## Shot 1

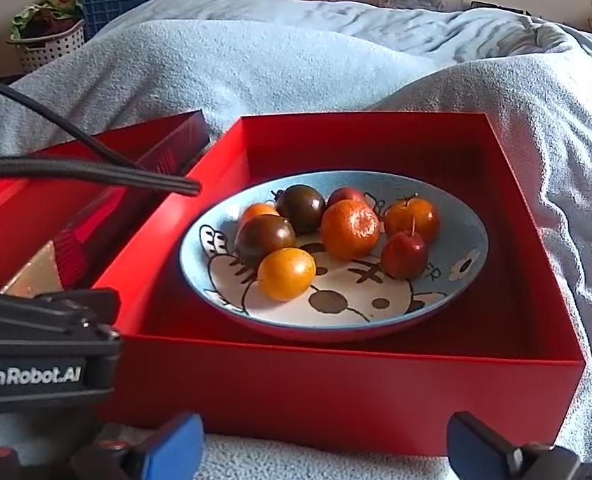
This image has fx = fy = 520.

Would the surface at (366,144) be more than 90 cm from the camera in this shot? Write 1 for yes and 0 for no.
0
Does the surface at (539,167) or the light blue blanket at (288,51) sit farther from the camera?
The light blue blanket at (288,51)
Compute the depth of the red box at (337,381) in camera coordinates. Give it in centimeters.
Roughly 21.1 cm
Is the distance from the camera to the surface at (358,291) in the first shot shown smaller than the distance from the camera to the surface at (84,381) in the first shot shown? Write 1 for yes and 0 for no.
0
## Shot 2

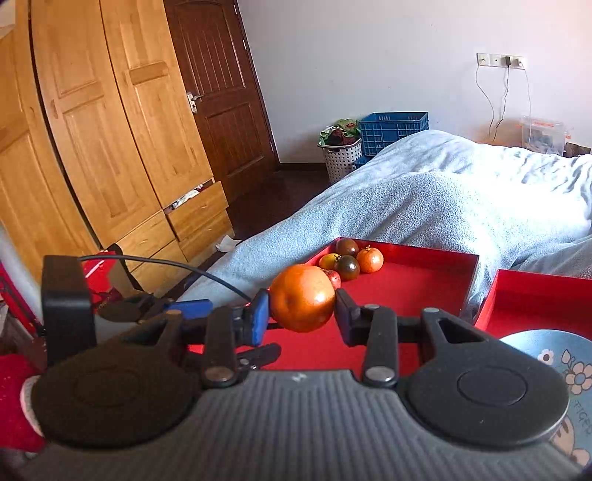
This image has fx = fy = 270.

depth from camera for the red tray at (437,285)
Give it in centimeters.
Roughly 33.0 cm
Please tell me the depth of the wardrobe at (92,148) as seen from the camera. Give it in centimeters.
Roughly 102.4 cm
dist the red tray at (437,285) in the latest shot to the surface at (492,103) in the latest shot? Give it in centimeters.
Roughly 181.6 cm
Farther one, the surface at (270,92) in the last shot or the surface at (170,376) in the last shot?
The surface at (270,92) in the last shot
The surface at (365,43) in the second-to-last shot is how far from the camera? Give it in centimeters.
Roughly 68.4 cm
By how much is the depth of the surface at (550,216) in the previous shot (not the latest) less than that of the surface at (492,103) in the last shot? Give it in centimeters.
94.8 cm
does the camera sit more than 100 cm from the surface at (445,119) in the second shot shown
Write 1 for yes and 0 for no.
1
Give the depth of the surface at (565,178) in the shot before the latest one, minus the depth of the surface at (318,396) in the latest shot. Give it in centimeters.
40.4 cm
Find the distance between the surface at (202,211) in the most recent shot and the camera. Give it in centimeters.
Roughly 163.0 cm
